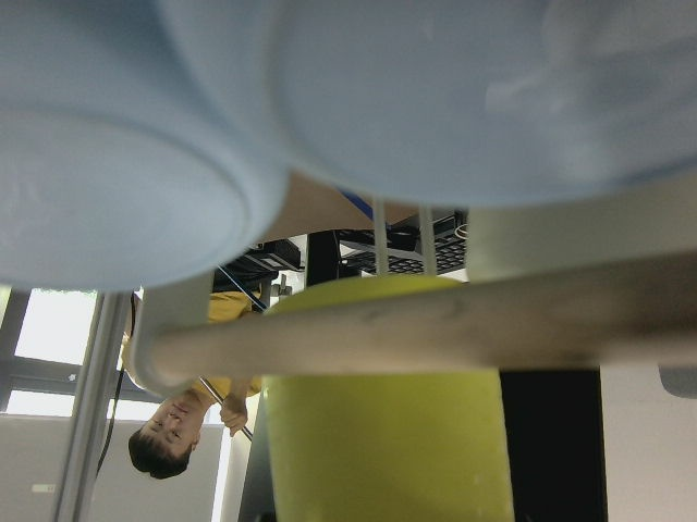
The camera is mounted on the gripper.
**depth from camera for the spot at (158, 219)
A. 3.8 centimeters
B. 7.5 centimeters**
B

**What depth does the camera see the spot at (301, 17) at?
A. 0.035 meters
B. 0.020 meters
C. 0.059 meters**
C

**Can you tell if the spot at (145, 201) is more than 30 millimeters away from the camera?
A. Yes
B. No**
A

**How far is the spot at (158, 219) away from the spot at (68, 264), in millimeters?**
18 millimeters.

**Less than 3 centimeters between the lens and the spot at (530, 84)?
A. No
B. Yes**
A

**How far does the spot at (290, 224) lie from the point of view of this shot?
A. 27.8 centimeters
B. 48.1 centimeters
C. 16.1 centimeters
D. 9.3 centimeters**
B

